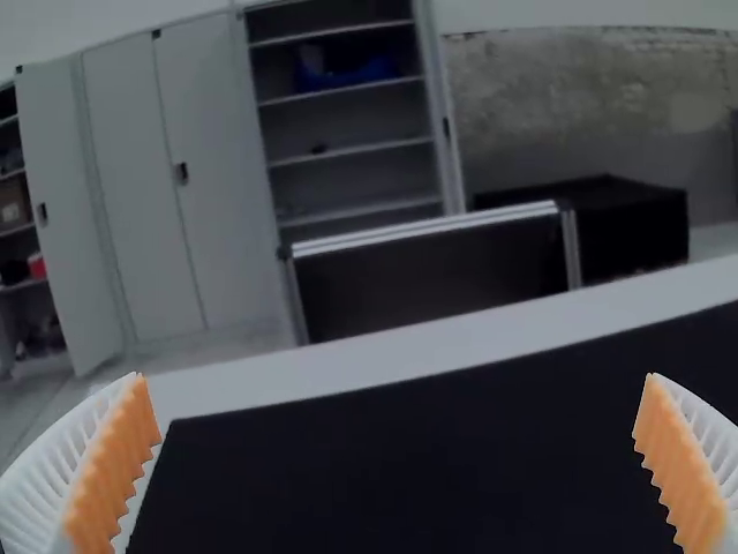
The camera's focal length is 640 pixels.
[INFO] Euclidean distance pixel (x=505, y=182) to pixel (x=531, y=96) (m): 0.64
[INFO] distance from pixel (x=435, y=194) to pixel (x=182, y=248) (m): 1.59
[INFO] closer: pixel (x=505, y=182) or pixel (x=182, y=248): pixel (x=182, y=248)
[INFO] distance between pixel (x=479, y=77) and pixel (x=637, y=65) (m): 1.22
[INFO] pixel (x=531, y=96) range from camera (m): 4.10
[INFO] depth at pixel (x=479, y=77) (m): 4.03
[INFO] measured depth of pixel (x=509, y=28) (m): 3.93
